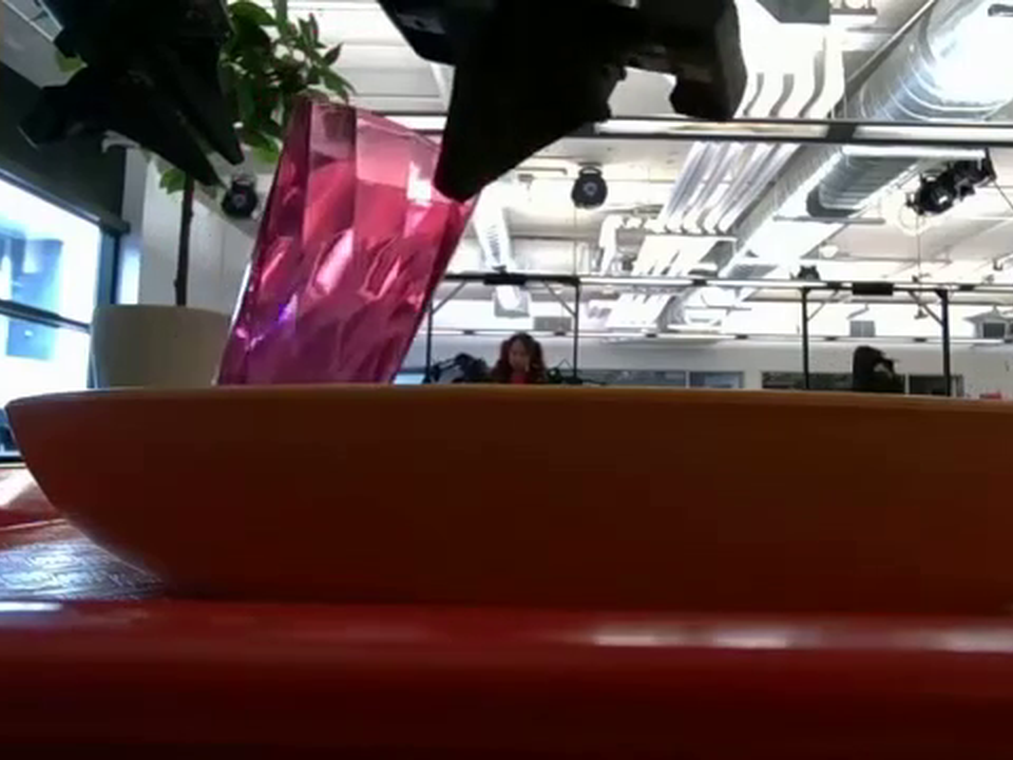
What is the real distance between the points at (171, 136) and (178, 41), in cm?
6.5
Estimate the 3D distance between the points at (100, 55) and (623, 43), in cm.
32.7
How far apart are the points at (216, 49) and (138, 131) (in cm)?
7.0
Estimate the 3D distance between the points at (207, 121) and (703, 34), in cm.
31.7
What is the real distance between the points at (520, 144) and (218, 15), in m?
0.30
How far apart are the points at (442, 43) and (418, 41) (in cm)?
1.3
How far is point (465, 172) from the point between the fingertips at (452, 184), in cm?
0.9
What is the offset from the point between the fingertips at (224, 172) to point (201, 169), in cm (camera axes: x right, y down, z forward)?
-1.4, -0.1, -0.2
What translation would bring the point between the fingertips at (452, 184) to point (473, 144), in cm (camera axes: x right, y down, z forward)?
1.0, -1.4, -0.8
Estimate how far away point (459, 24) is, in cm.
29.1
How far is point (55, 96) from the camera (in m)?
0.43
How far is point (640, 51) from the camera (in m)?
0.28
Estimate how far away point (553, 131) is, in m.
0.31
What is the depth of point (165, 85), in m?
0.40
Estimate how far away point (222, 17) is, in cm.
46.4
